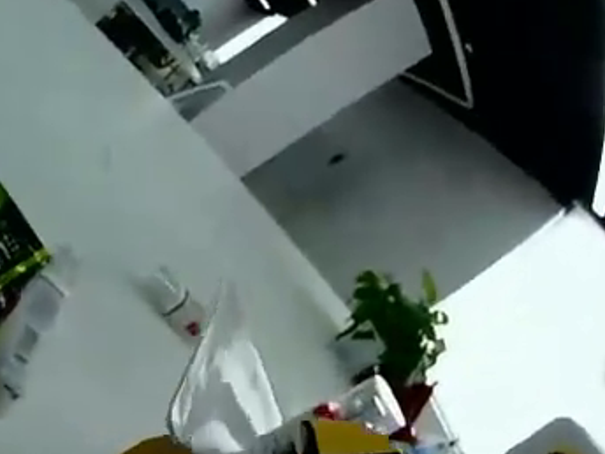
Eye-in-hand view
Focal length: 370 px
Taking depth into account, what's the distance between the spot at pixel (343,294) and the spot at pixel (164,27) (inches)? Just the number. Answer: 102.5
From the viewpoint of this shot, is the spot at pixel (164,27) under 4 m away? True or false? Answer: True
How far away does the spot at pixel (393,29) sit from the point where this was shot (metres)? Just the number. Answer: 2.786
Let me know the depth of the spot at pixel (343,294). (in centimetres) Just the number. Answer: 289.6
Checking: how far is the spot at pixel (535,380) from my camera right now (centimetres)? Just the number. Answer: 192.2
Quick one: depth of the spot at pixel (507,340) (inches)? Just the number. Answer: 85.0
